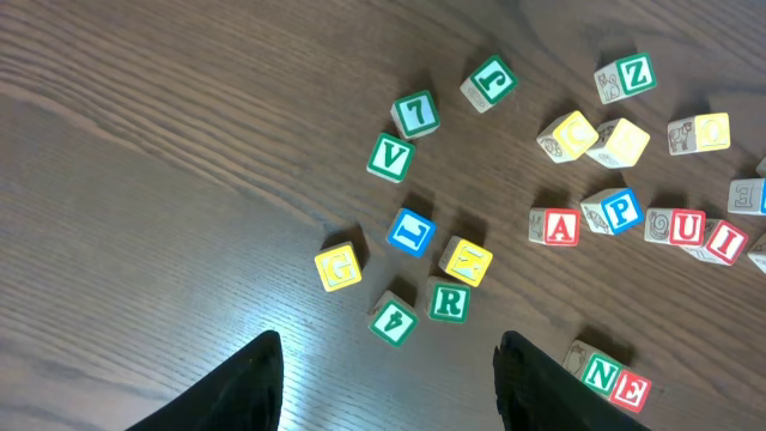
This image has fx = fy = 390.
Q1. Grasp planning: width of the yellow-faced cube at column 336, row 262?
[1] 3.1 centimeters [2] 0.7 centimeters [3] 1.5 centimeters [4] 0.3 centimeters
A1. [1]

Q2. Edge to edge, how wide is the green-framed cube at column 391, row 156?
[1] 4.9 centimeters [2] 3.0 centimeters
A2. [2]

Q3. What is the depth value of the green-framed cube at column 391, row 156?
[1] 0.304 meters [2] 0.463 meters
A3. [1]

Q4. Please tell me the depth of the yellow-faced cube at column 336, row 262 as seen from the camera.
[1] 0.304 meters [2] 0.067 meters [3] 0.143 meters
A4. [1]

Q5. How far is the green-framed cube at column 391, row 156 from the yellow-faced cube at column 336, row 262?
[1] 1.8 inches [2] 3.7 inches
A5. [2]

